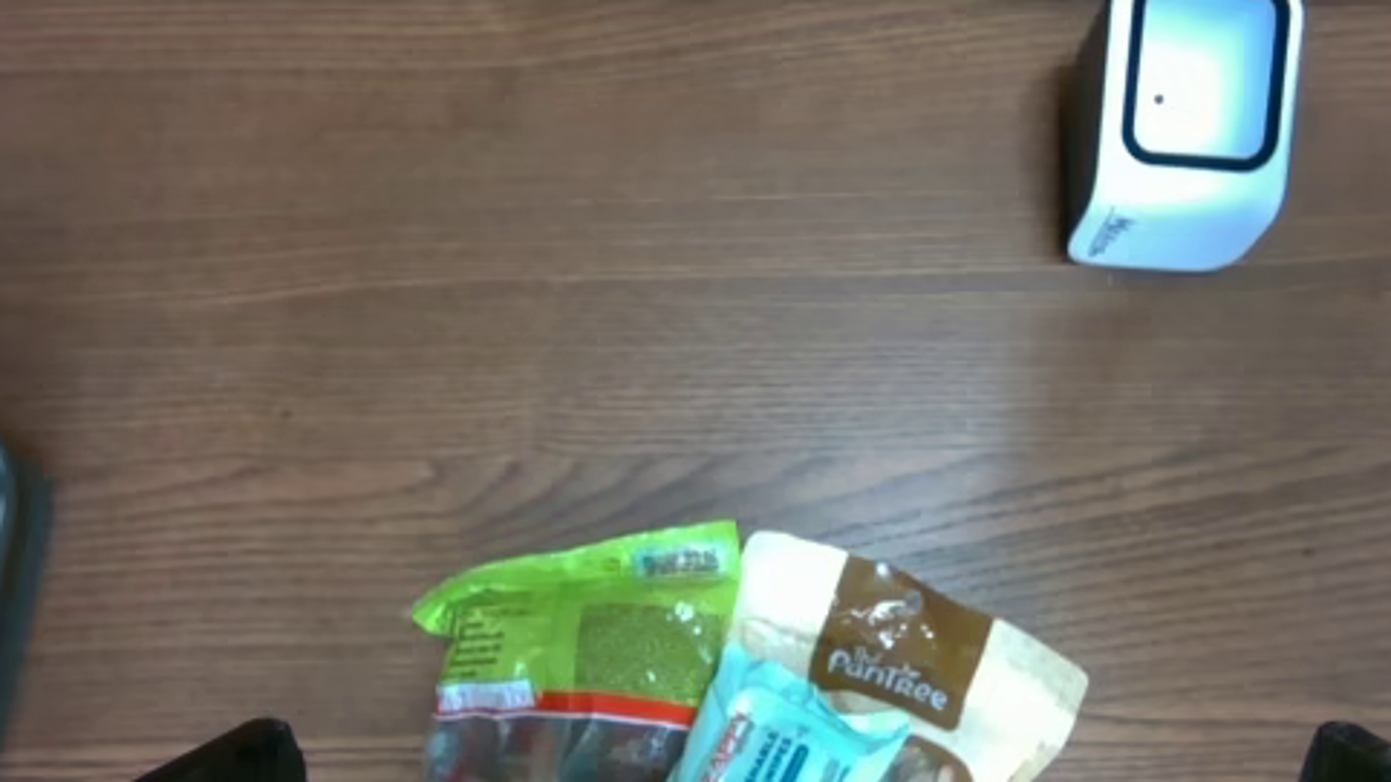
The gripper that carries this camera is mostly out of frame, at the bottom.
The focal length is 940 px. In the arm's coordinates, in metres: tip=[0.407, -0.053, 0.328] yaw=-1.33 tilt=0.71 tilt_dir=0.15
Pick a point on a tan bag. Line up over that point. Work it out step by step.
Tan bag: at (893, 647)
Where the gripper would land: (728, 708)
Error right in the image ≈ 0.072 m
Error up in the image ≈ 0.025 m
Image right, in the arm's axes = (cos(yaw), sin(yaw)) = (cos(-1.33), sin(-1.33)) = (0.238, -0.971)
Image up, in the arm's axes = (-sin(yaw), cos(yaw)) = (0.971, 0.238)
Move = error right × image right + error up × image up = 0.072 × (0.238, -0.971) + 0.025 × (0.971, 0.238) = (0.041, -0.064) m
Goal = tip + move = (0.407, -0.053) + (0.041, -0.064) = (0.448, -0.117) m
Length of the move = √(0.041² + (-0.064)²) = 0.076 m
Lined up before moving (within 0.02 m)? 0.076 ≥ 0.02, so no
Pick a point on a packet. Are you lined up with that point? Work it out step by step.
Packet: at (786, 760)
Where the gripper would land: (728, 708)
Error right in the image ≈ 0.023 m
Error up in the image ≈ -0.019 m
Image right, in the arm's axes = (cos(yaw), sin(yaw)) = (cos(-1.33), sin(-1.33)) = (0.238, -0.971)
Image up, in the arm's axes = (-sin(yaw), cos(yaw)) = (0.971, 0.238)
Move = error right × image right + error up × image up = 0.023 × (0.238, -0.971) + (-0.019) × (0.971, 0.238) = (-0.013, -0.027) m
Goal = tip + move = (0.407, -0.053) + (-0.013, -0.027) = (0.394, -0.080) m
Length of the move = √((-0.013)² + (-0.027)²) = 0.030 m
Lined up (within 0.02 m)? 0.030 ≥ 0.02, so no
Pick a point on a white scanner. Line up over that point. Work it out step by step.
White scanner: at (1181, 93)
Where the gripper would land: (728, 708)
Error right in the image ≈ 0.197 m
Error up in the image ≈ 0.268 m
Image right, in the arm's axes = (cos(yaw), sin(yaw)) = (cos(-1.33), sin(-1.33)) = (0.238, -0.971)
Image up, in the arm's axes = (-sin(yaw), cos(yaw)) = (0.971, 0.238)
Move = error right × image right + error up × image up = 0.197 × (0.238, -0.971) + 0.268 × (0.971, 0.238) = (0.307, -0.128) m
Goal = tip + move = (0.407, -0.053) + (0.307, -0.128) = (0.714, -0.181) m
Length of the move = √(0.307² + (-0.128)²) = 0.333 m
Lined up before moving (within 0.02 m)? 0.333 ≥ 0.02, so no
